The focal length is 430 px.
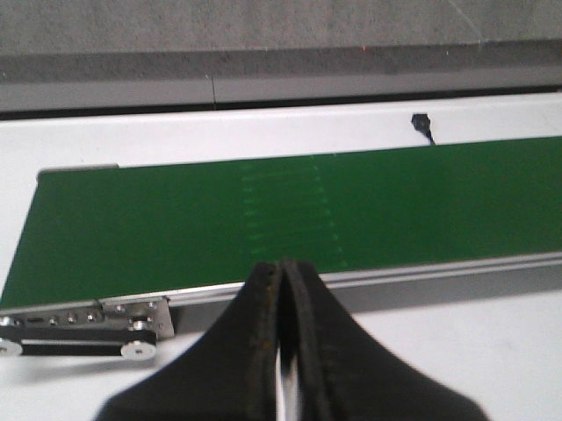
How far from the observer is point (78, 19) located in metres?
0.587

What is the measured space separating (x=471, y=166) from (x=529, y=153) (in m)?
0.073

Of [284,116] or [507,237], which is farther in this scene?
[284,116]

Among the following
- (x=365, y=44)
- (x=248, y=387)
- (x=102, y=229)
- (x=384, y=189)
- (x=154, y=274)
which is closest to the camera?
(x=248, y=387)

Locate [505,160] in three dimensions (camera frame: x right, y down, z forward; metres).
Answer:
(0.239, -0.033, 0.464)

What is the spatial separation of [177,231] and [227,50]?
0.276 meters

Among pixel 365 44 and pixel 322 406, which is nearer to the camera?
pixel 322 406

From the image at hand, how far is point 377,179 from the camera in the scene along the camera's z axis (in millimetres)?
440

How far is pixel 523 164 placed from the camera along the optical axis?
460 millimetres

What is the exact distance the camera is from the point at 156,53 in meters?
0.548

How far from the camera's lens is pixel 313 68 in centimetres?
58.9

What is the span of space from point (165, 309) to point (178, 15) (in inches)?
16.99

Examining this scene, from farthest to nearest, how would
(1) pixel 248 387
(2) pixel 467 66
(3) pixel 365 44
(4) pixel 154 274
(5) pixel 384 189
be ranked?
(2) pixel 467 66 > (3) pixel 365 44 > (5) pixel 384 189 > (4) pixel 154 274 > (1) pixel 248 387

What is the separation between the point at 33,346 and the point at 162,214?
0.468 ft

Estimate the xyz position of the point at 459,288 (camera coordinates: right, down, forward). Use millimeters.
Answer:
(179, 98, 435)

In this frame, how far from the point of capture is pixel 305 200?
1.371ft

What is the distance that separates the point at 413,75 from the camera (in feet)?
2.063

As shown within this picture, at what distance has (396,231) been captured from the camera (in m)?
0.394

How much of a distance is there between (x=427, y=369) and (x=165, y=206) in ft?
0.908

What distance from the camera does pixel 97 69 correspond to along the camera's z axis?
557 millimetres

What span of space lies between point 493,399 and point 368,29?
18.40 inches

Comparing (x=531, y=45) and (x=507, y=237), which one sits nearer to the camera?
(x=507, y=237)

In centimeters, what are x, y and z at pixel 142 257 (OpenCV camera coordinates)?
(-11.8, 5.6, 36.7)
